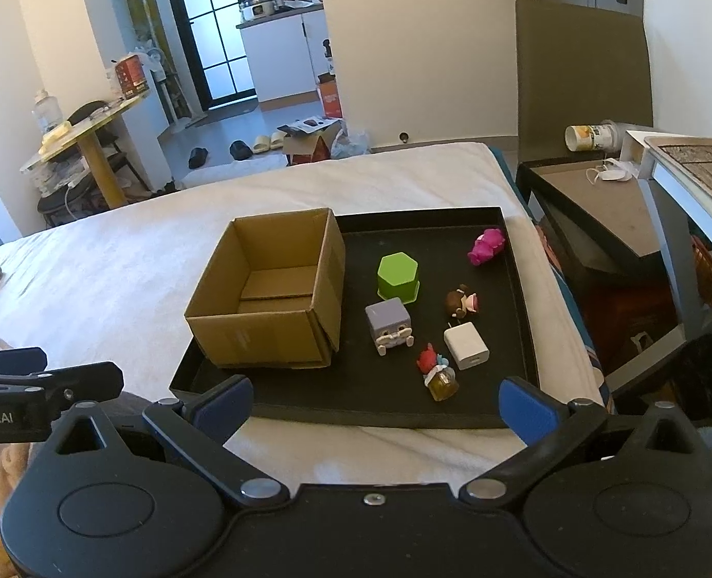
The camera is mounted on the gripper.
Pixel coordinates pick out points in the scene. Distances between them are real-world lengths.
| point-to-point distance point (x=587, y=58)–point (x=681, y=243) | 620 millimetres |
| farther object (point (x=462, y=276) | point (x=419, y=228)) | point (x=419, y=228) |
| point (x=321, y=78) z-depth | 2187 millimetres |
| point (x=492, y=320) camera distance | 460 millimetres |
